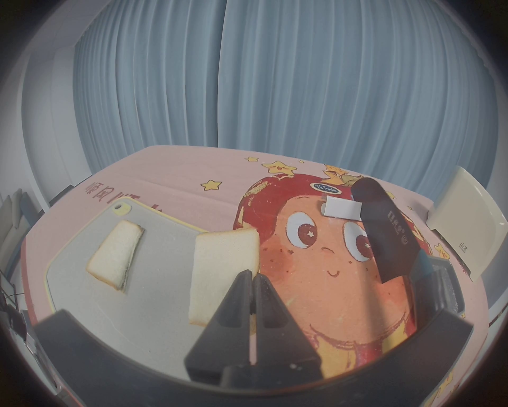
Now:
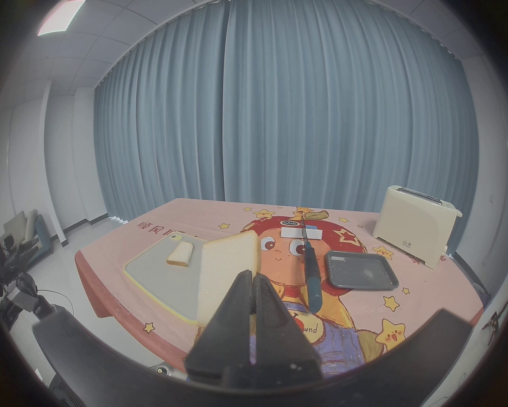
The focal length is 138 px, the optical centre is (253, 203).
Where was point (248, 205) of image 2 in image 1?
[252, 154]
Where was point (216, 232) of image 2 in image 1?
[195, 197]
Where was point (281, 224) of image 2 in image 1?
[313, 189]
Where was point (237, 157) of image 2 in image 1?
[236, 96]
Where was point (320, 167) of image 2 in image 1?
[342, 122]
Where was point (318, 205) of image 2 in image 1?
hidden
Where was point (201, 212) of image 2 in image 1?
[177, 162]
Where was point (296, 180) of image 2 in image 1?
[311, 132]
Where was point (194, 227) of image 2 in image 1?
[159, 187]
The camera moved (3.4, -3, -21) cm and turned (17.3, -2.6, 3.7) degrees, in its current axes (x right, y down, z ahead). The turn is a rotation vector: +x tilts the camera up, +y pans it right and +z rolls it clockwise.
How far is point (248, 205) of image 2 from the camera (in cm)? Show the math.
Same point in image 1: (252, 154)
Lens distortion: small
Without the rotation = (252, 154) rotated by (-17.3, 2.6, -3.7) degrees = (257, 198)
Parallax in x = 257 - 248 = 9 px, too small to triangulate
Depth: about 62.0 cm
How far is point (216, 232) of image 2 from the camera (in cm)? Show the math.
Same point in image 1: (195, 197)
Lens distortion: small
Without the rotation = (195, 197) rotated by (-17.3, 2.6, -3.7) degrees = (201, 243)
Parallax in x = 201 - 216 = -15 px
Pixels from centre = 201 - 253 = -52 px
Depth = (focal length * move right - pixels from centre * move ahead) / parallax = (138 * 3.4 - (-52) * (-21)) / (-15) = (469.2 - 1092) / (-15) = -622.8 / (-15) = 41.5 cm
